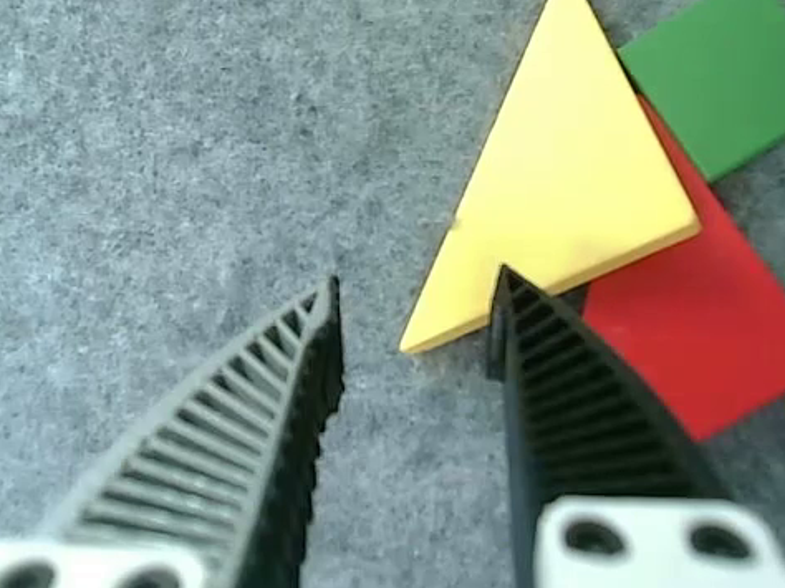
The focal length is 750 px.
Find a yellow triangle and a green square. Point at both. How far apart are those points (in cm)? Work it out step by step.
Yellow triangle: at (570, 191), depth: about 15.6 cm
Green square: at (734, 75), depth: about 16.0 cm
Offset in the image plane: about 4.4 cm
Depth offset = 16.0 - 15.6 = 0.4 cm
Total distance = sqrt(offset in the image plane^2 + depth offset^2) = sqrt(4.4^2 + 0.4^2) = 4.4 cm
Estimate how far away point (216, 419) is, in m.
0.094
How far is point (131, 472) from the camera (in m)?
0.086
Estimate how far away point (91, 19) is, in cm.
20.3
